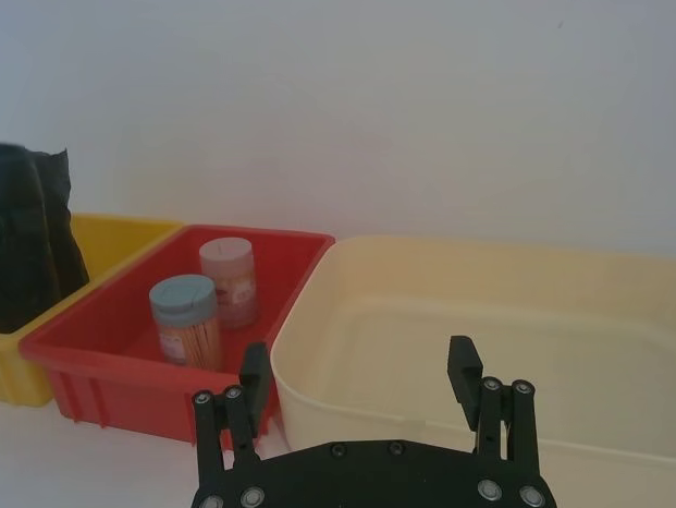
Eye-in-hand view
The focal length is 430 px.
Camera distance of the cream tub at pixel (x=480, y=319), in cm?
44.5 cm

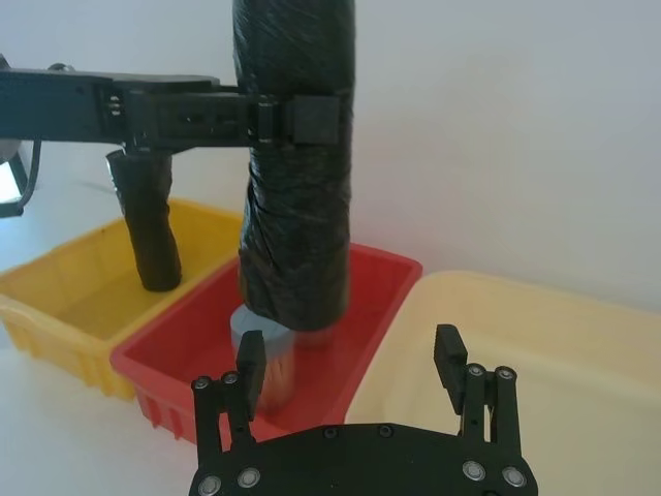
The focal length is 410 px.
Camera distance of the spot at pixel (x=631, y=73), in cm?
34.7 cm

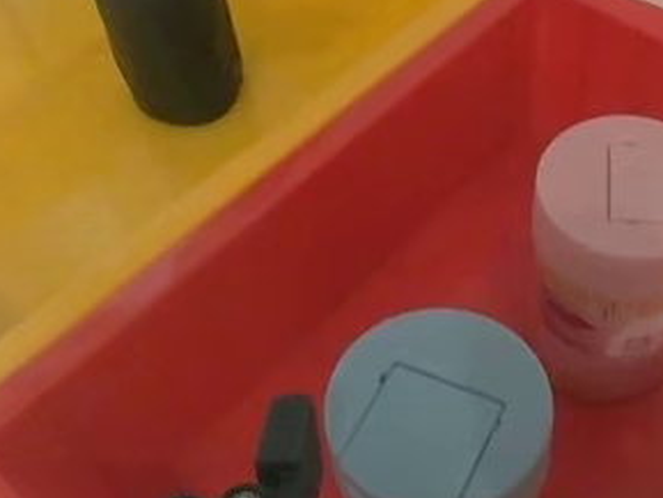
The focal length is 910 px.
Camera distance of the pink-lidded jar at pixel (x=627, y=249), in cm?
21.7 cm

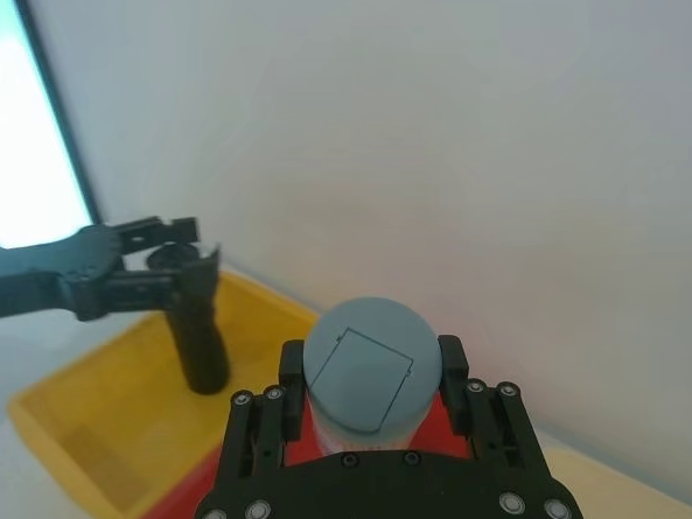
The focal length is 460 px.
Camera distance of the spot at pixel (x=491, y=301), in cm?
42.6 cm

